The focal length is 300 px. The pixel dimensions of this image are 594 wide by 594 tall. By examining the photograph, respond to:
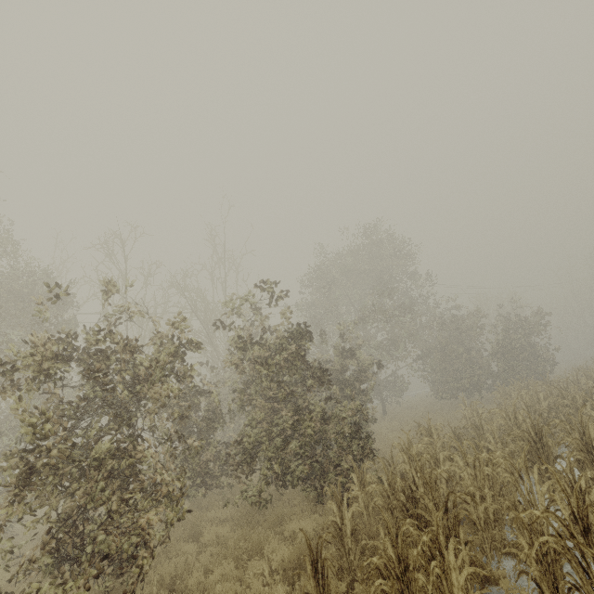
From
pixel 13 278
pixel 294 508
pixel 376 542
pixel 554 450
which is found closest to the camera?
pixel 376 542

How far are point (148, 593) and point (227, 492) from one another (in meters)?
5.13

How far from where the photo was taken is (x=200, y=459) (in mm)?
9375

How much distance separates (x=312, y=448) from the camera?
338 inches

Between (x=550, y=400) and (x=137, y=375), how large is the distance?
13.6 metres

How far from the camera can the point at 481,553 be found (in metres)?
4.91

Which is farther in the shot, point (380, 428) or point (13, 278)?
point (380, 428)

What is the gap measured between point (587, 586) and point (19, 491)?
725 centimetres

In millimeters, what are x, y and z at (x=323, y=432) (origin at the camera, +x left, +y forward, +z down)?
(-749, 8414, 3826)

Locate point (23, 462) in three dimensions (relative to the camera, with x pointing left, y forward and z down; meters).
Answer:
(4.12, 4.48, 2.50)

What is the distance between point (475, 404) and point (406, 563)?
1012 centimetres

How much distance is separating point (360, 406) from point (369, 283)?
14.4m

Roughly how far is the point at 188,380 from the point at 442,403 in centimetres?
2200

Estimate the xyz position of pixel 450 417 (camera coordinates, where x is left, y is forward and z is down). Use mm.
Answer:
(-8566, 16562, 6703)

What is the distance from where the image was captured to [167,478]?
5285mm

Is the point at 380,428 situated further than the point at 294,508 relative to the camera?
Yes

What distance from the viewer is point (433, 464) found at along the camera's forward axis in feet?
23.2

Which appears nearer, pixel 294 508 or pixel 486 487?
pixel 486 487

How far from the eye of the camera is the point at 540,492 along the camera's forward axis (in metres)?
5.03

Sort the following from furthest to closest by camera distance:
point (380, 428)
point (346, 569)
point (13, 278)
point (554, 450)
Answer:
point (380, 428) → point (13, 278) → point (554, 450) → point (346, 569)

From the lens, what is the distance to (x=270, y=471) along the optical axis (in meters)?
8.52

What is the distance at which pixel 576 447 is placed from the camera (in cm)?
627

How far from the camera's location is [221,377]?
1666cm
